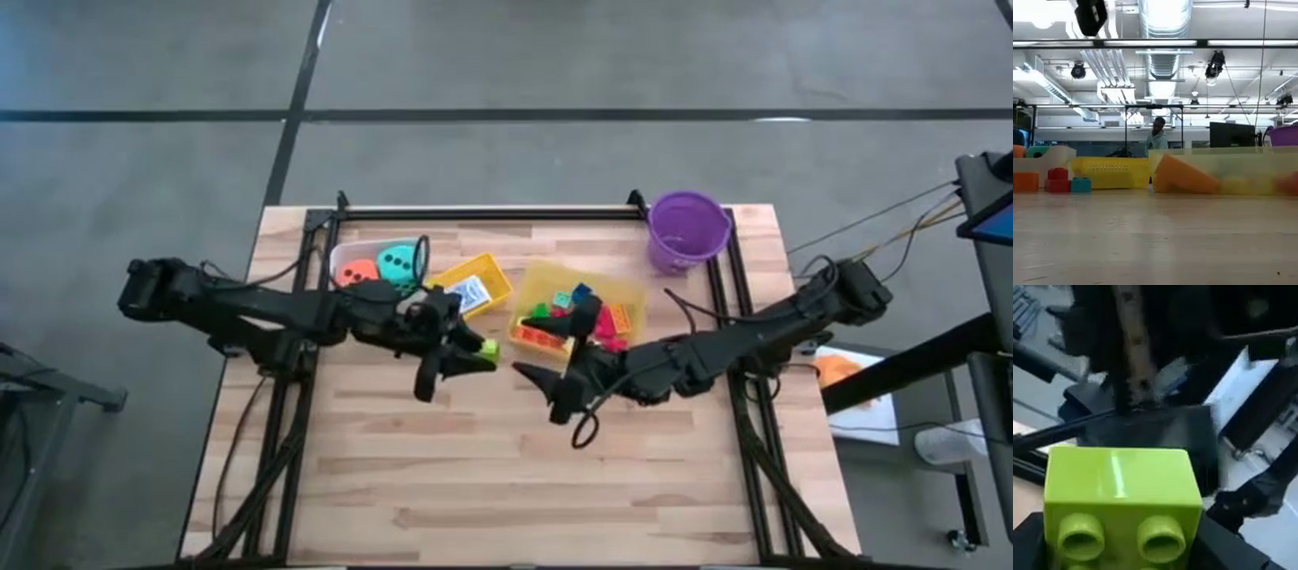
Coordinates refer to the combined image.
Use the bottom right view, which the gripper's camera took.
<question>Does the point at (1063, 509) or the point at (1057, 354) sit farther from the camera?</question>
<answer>point at (1057, 354)</answer>
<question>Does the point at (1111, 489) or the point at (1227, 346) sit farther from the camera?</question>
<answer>point at (1227, 346)</answer>
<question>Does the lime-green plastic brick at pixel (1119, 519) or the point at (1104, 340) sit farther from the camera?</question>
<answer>point at (1104, 340)</answer>
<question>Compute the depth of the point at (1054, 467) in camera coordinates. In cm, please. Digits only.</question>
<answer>8.5</answer>
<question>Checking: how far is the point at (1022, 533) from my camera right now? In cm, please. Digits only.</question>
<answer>8.5</answer>
